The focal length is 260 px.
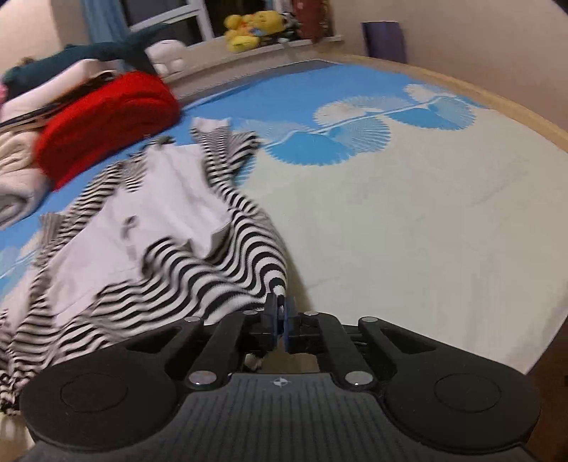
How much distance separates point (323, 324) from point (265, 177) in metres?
0.365

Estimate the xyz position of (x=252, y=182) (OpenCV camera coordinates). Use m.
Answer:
(-0.048, -0.090, 0.424)

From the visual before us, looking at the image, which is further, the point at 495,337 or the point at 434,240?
the point at 434,240

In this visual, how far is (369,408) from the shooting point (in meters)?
0.046

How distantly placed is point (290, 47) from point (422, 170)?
125.5 cm

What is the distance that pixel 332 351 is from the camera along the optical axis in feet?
0.230

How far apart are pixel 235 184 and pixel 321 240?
0.647ft

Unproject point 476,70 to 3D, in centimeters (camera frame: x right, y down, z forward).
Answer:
(83.0, -71.3, 72.8)

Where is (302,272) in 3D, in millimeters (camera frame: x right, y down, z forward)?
(22, 36, 278)

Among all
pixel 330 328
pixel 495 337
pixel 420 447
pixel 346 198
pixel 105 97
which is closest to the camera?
pixel 420 447

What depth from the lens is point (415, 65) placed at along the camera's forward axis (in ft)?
3.413

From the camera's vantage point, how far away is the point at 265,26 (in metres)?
1.115

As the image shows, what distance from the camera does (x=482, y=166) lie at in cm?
34.3

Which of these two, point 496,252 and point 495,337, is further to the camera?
point 496,252

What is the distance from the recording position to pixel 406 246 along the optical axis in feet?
0.894

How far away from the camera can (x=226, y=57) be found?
112.2 centimetres

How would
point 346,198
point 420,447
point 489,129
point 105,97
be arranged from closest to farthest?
point 420,447 → point 346,198 → point 489,129 → point 105,97

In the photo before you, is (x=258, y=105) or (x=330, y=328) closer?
(x=330, y=328)

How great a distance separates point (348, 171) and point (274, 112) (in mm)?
380

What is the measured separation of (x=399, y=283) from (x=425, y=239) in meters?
0.071

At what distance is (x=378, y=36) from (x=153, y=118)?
1.142 m

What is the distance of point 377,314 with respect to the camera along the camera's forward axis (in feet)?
0.741

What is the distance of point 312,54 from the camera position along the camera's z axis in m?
1.238
